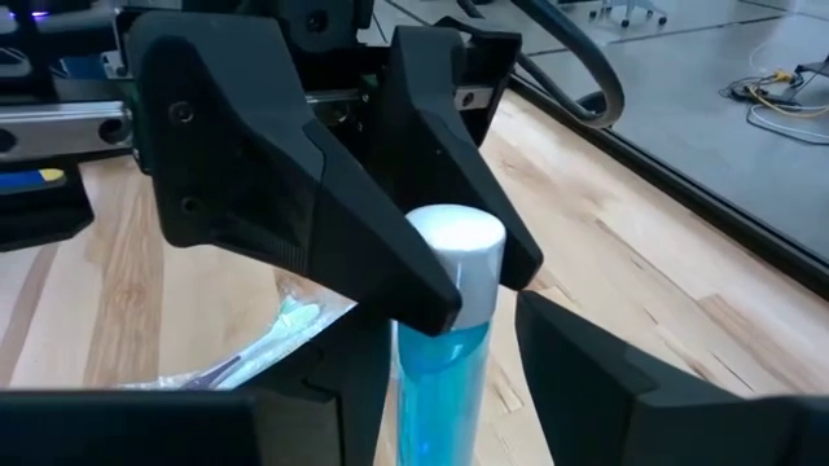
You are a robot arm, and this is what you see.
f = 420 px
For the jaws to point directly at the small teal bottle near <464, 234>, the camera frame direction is up.
